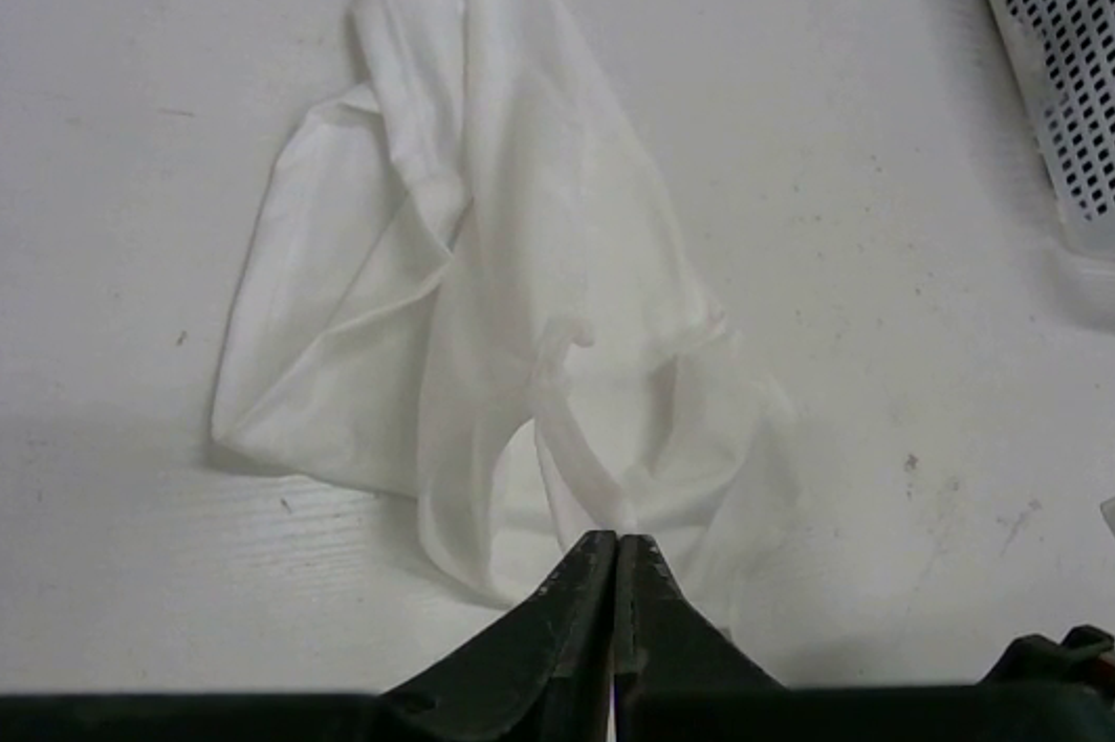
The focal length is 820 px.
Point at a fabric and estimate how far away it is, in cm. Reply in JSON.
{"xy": [481, 330], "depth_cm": 31.2}
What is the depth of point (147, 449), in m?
0.254
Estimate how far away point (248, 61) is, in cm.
30.6
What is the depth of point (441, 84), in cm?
34.5
